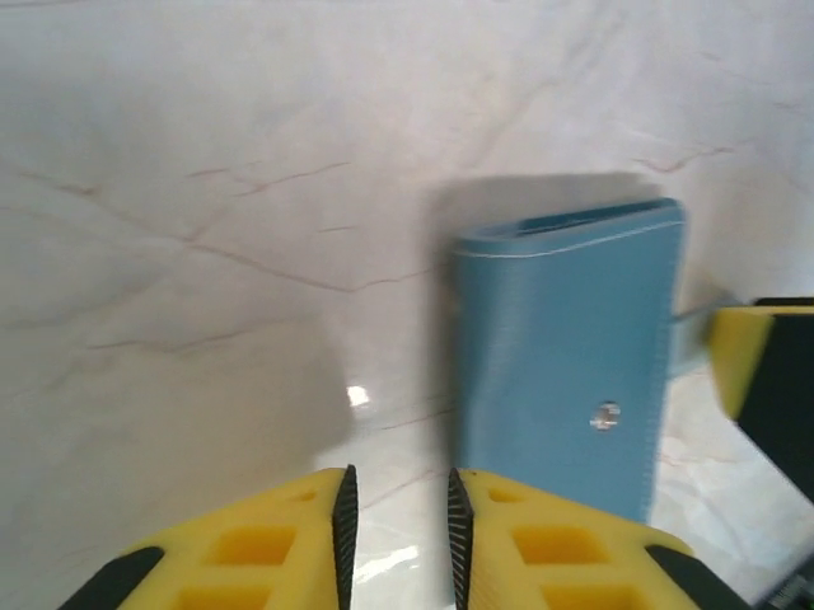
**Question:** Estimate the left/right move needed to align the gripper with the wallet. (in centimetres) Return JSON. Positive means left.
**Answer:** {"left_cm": -3.6}

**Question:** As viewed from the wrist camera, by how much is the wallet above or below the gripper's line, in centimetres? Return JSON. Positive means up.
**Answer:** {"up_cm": 2.7}

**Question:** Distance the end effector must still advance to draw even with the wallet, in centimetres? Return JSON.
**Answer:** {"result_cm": 3.3}

